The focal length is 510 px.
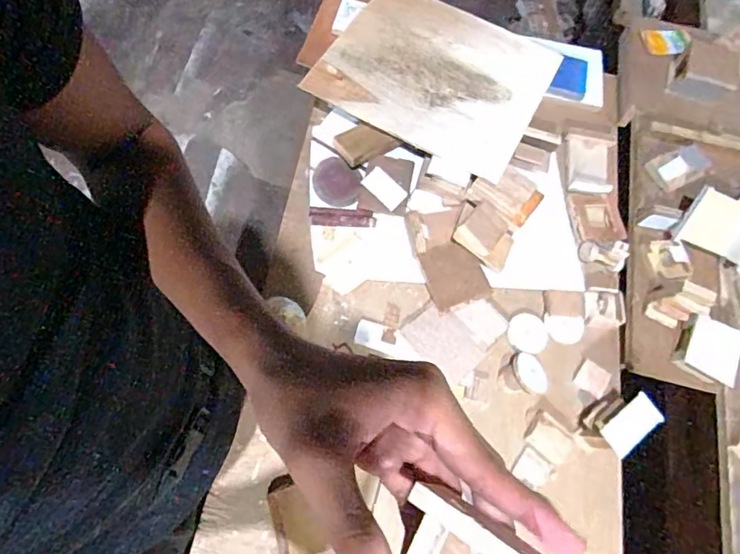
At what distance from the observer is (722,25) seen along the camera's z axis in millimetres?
941

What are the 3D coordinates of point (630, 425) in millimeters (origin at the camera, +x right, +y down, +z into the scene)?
(308, 174, 660)

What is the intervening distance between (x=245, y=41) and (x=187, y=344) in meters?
1.658

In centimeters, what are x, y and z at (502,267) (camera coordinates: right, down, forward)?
(19.2, -1.7, 77.7)

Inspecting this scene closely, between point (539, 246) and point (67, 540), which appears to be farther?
point (539, 246)

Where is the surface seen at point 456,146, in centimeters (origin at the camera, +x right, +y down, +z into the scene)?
(12.8, -20.2, 78.4)

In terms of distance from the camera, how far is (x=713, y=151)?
0.818m

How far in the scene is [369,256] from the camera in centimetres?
77.1

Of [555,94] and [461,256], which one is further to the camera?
[555,94]

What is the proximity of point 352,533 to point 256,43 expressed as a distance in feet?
6.106

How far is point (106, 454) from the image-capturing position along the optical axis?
1.238ft

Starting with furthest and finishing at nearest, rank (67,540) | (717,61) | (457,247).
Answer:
(717,61)
(457,247)
(67,540)

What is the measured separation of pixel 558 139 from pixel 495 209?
0.190 meters

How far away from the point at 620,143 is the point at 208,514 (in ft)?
2.748

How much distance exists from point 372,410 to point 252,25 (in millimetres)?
1881

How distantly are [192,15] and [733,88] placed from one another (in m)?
1.670

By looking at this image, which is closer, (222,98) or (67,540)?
(67,540)

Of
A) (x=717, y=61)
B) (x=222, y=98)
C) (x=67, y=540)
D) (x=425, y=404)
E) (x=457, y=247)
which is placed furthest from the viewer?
(x=222, y=98)

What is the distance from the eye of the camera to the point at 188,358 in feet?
1.343

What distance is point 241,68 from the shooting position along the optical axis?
1733 mm

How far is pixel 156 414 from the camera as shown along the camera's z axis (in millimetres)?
397

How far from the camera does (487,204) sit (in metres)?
0.773

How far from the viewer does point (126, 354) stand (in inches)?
15.36
